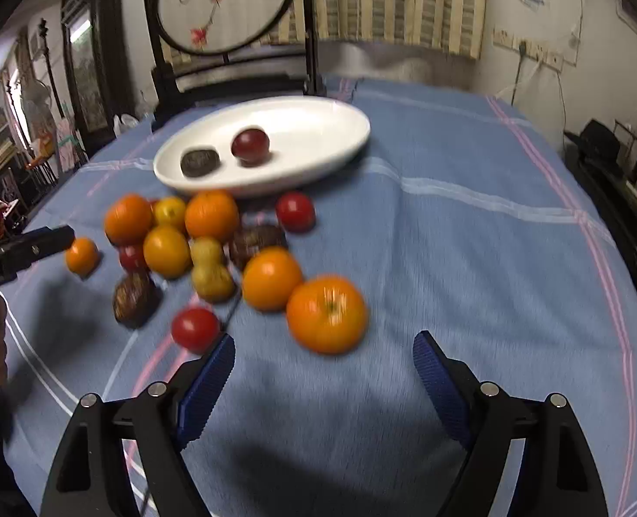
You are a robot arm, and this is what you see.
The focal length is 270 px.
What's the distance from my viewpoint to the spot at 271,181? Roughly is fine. Approximately 8 inches.
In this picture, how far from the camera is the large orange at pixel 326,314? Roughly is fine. Approximately 5 inches.
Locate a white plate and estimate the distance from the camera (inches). 323,133, 13 inches
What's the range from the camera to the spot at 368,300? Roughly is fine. Approximately 7 inches.
